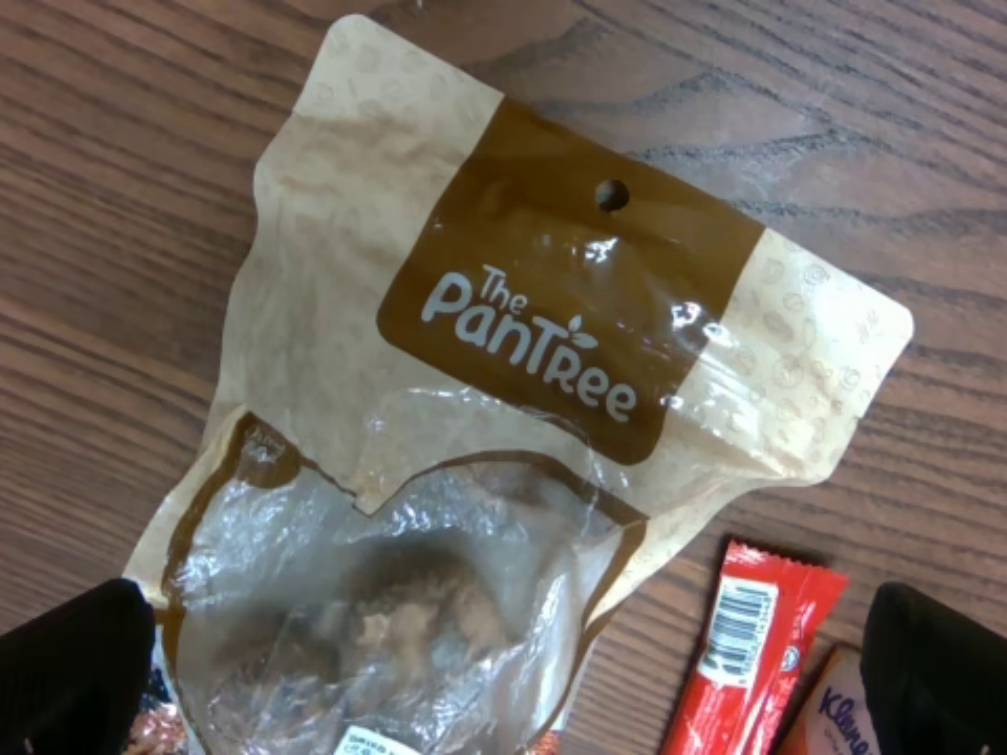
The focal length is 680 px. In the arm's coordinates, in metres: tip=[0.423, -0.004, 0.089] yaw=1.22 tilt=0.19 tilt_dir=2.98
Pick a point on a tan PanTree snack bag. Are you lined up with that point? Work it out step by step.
Tan PanTree snack bag: pixel (546, 357)
Spot straight below the gripper: (505, 449)
Offset right in the image ≈ 0.009 m
Offset up in the image ≈ 0.021 m
Image right, in the arm's axes = (cos(yaw), sin(yaw)) = (cos(1.22), sin(1.22)) = (0.344, 0.939)
Image up, in the arm's axes = (-sin(yaw), cos(yaw)) = (-0.939, 0.344)
Move = offset right × image right + offset up × image up = 0.009 × (0.344, 0.939) + 0.021 × (-0.939, 0.344) = (-0.017, 0.016) m
New position = tip + move = (0.423, -0.004) + (-0.017, 0.016) = (0.406, 0.012) m
Distance to move = √((-0.017)² + 0.016²) = 0.023 m
Lined up (within 0.02 m)? 0.023 ≥ 0.02, so no
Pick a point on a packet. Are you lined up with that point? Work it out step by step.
Packet: pixel (779, 594)
Spot straight below the gripper: (505, 449)
Offset right in the image ≈ 0.075 m
Offset up in the image ≈ -0.049 m
Image right, in the arm's axes = (cos(yaw), sin(yaw)) = (cos(1.22), sin(1.22)) = (0.344, 0.939)
Image up, in the arm's axes = (-sin(yaw), cos(yaw)) = (-0.939, 0.344)
Move = offset right × image right + offset up × image up = 0.075 × (0.344, 0.939) + (-0.049) × (-0.939, 0.344) = (0.072, 0.054) m
New position = tip + move = (0.423, -0.004) + (0.072, 0.054) = (0.495, 0.050) m
Distance to move = √(0.072² + 0.054²) = 0.090 m
Lined up (within 0.02 m)? 0.090 ≥ 0.02, so no
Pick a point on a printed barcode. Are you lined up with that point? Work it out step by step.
Printed barcode: pixel (741, 617)
Spot straight below the gripper: (505, 449)
Offset right in the image ≈ 0.066 m
Offset up in the image ≈ -0.056 m
Image right, in the arm's axes = (cos(yaw), sin(yaw)) = (cos(1.22), sin(1.22)) = (0.344, 0.939)
Image up, in the arm's axes = (-sin(yaw), cos(yaw)) = (-0.939, 0.344)
Move = offset right × image right + offset up × image up = 0.066 × (0.344, 0.939) + (-0.056) × (-0.939, 0.344) = (0.075, 0.043) m
New position = tip + move = (0.423, -0.004) + (0.075, 0.043) = (0.498, 0.039) m
Distance to move = √(0.075² + 0.043²) = 0.086 m
Lined up (within 0.02 m)? 0.086 ≥ 0.02, so no
